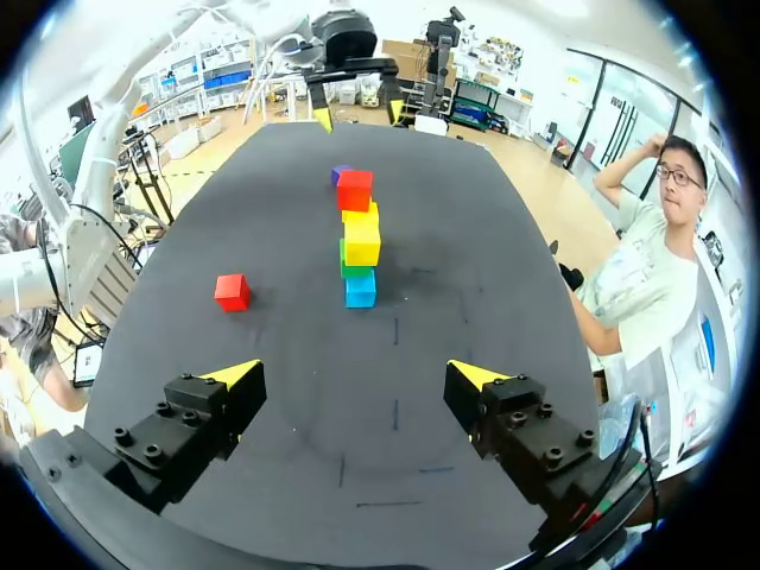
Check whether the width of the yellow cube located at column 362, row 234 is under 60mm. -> Yes.
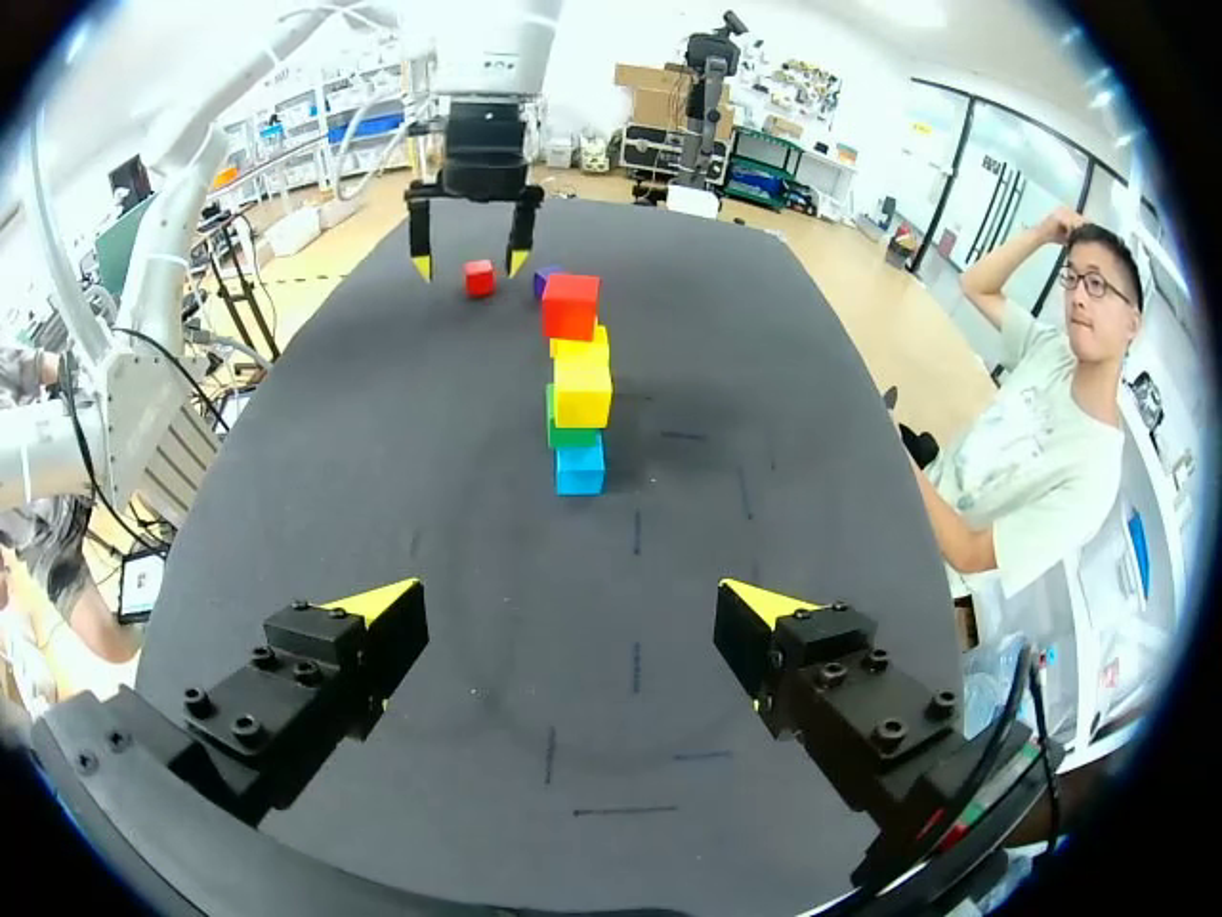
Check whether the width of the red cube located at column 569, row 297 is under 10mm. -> No.
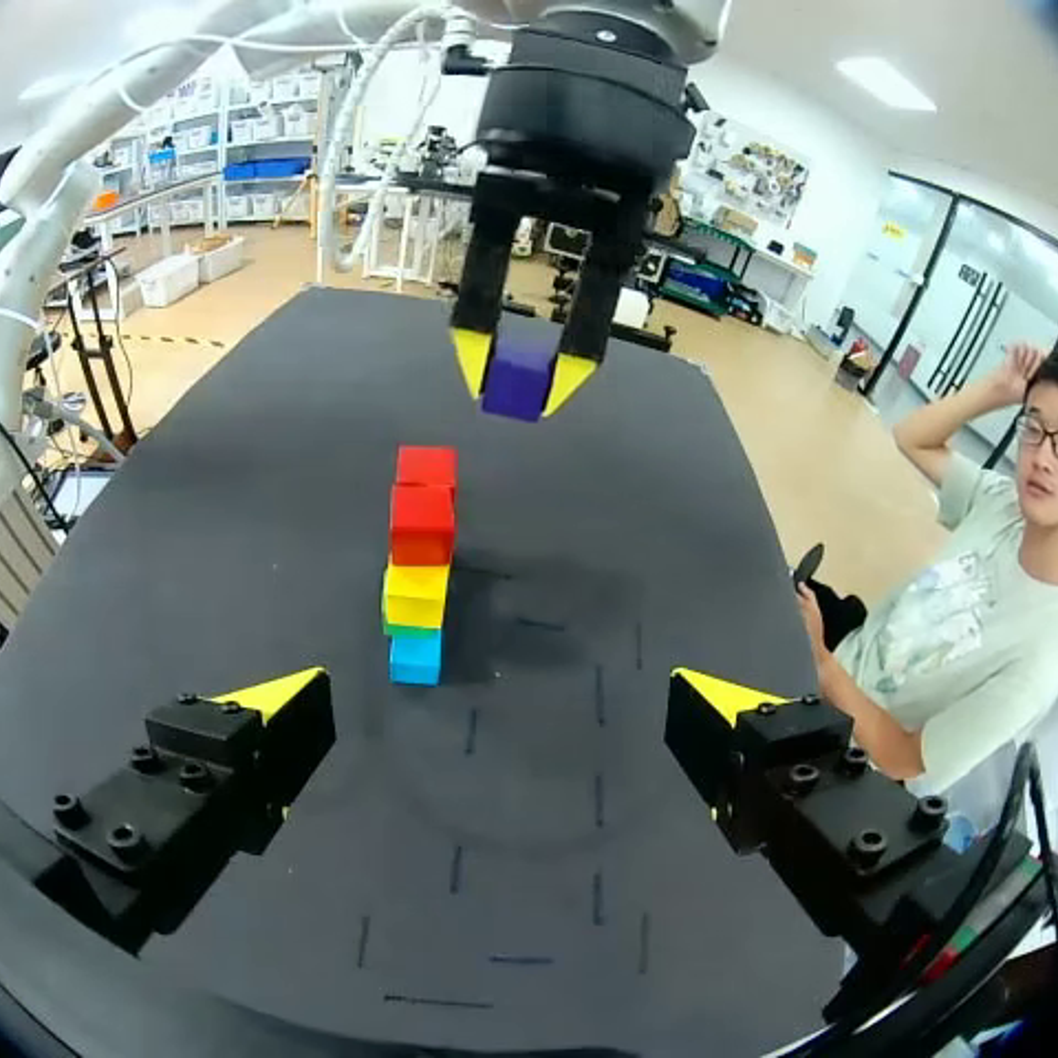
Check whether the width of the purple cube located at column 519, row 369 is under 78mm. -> Yes.
